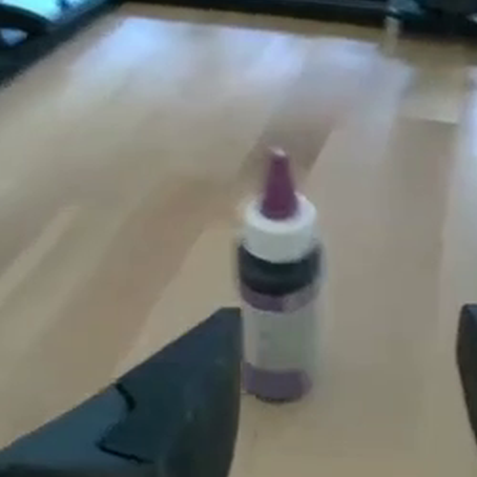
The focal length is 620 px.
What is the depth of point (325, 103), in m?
0.514
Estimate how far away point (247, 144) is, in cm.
46.2
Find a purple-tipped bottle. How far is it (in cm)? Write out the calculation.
Pixel: (281, 248)
Edges: (239, 275), (319, 275)
Size in the image = 319 − 239 = 80 px
True size ≈ 3.0 cm
Depth = focal length × true size / size in the image = 620 × 3.0 / 80 = 23.2 cm
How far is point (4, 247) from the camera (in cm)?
36.3
